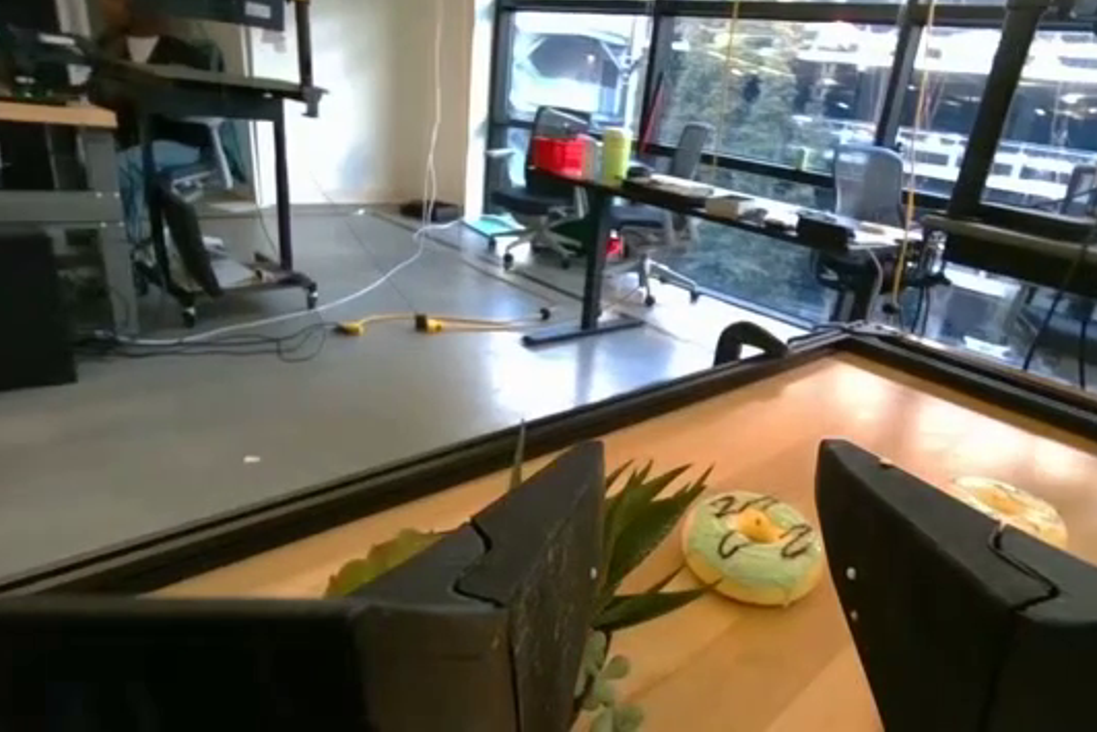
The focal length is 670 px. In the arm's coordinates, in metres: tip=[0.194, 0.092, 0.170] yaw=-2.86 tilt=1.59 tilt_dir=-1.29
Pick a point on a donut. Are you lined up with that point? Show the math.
Donut: pixel (751, 545)
Where the gripper would land if lowered straight down: below the image
Gap right in the image ~ 0.076 m
Gap up in the image ~ 0.224 m
Image right, in the arm's axes = (cos(yaw), sin(yaw)) = (cos(-2.86), sin(-2.86)) = (-0.961, -0.278)
Image up, in the arm's axes = (-sin(yaw), cos(yaw)) = (0.278, -0.961)
Move = gap right * image right + gap up * image up = 0.076 * (-0.961, -0.278) + 0.224 * (0.278, -0.961) = (-0.011, -0.236) m
New position = tip + move = (0.194, 0.092) + (-0.011, -0.236) = (0.183, -0.144) m
Distance to move = sqrt((-0.011)**2 + (-0.236)**2) = 0.236 m
Lined up (within 0.02 m)? 0.236 >= 0.02, so no
